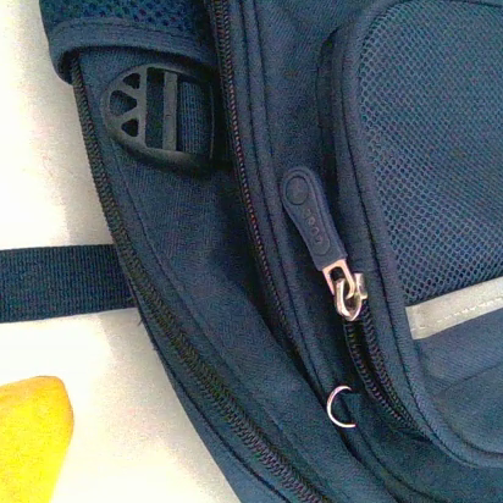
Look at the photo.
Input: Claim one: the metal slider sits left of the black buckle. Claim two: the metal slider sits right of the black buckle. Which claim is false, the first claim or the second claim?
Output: the first claim
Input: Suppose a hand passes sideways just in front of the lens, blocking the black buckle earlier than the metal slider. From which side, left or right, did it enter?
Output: left
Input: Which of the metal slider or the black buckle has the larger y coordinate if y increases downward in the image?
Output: the metal slider
